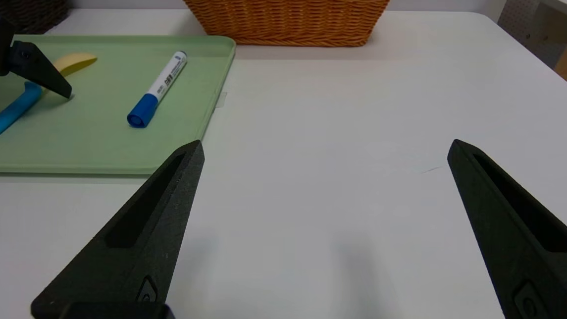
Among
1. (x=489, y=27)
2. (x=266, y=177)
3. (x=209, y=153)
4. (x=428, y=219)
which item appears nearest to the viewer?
(x=428, y=219)

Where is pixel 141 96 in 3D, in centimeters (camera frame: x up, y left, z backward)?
(6.8, 15.4, -35.5)

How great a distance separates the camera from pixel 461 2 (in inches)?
21.66

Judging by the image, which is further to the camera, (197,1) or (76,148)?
(197,1)

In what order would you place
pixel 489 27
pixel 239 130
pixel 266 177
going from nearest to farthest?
pixel 266 177
pixel 239 130
pixel 489 27

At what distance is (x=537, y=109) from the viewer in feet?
1.070

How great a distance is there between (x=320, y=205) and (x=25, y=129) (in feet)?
0.957

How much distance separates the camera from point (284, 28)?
17.06 inches

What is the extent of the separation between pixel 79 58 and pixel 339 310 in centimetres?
42.1

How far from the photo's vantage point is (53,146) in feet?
0.970

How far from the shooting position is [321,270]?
0.653ft

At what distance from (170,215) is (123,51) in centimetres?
43.3

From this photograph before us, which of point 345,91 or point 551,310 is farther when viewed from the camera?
point 345,91

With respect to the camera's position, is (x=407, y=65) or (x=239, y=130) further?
(x=407, y=65)

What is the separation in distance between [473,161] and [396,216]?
137 millimetres

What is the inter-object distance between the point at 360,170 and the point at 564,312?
20.6 cm

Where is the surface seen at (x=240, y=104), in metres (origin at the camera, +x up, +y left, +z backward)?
(0.058, 0.045, -0.344)

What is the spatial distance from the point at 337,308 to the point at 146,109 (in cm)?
24.8

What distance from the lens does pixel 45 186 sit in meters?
0.259

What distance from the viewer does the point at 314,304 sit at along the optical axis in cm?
18.3

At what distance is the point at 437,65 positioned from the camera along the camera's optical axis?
405 mm

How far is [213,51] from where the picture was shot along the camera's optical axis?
1.443ft

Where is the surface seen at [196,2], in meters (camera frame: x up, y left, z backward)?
(0.196, 0.109, -0.408)
